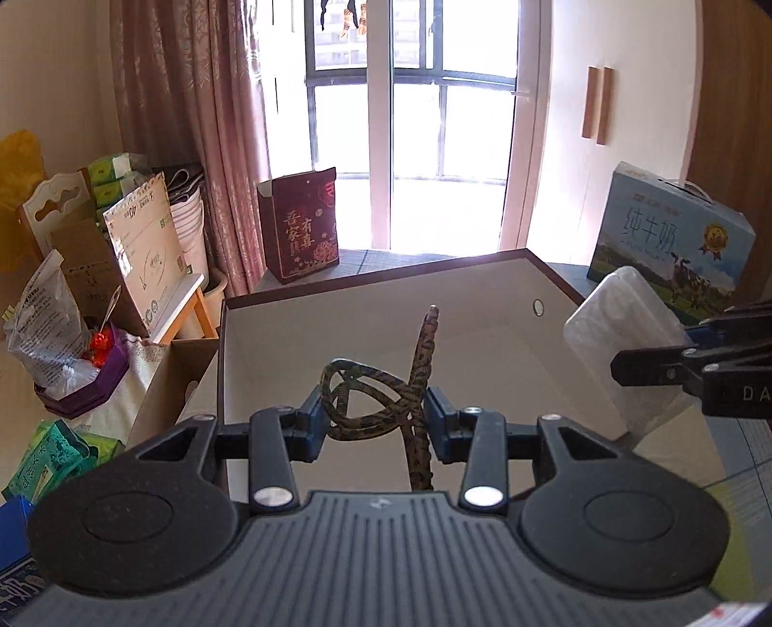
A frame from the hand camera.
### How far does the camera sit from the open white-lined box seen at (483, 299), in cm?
42.4 cm

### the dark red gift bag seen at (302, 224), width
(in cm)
11.4 cm

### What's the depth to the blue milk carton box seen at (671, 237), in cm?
42.9 cm

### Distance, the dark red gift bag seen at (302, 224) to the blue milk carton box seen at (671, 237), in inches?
23.0 in

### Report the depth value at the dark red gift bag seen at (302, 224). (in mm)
502 mm

